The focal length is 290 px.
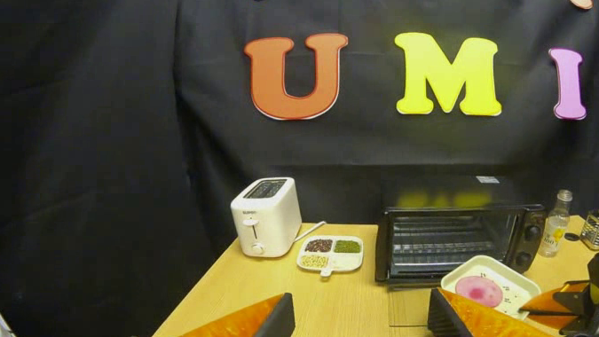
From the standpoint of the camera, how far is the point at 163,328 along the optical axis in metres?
0.404

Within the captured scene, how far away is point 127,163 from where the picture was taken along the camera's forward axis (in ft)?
2.195

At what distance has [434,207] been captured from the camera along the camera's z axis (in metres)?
0.445

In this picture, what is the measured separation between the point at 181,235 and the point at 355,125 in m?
0.671

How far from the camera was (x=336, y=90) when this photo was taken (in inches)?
31.53

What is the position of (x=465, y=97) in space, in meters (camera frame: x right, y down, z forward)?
(0.487, -0.254, 0.721)

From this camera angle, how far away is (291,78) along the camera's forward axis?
2.656 feet

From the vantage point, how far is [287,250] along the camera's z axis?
0.663m

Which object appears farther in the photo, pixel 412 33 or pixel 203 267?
pixel 203 267

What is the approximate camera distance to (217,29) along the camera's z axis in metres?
0.765

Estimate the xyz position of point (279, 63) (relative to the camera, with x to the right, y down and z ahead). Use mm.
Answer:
(-74, -355, 800)

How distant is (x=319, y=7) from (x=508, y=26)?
2.022ft

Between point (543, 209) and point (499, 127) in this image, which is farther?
point (499, 127)

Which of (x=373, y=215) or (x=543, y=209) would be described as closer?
(x=543, y=209)

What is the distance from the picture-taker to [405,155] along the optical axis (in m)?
0.791

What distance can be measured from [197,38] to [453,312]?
3.070ft

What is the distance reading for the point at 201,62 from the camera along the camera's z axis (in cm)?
78.1

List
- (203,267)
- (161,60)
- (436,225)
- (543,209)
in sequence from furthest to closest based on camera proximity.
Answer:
1. (203,267)
2. (161,60)
3. (436,225)
4. (543,209)

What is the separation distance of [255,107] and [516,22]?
0.902 metres

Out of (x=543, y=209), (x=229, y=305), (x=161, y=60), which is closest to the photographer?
(x=543, y=209)

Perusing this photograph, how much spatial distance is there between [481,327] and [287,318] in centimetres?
9.7

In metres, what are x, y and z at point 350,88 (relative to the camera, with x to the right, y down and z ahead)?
(0.143, -0.269, 0.793)

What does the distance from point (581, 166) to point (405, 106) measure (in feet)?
2.297
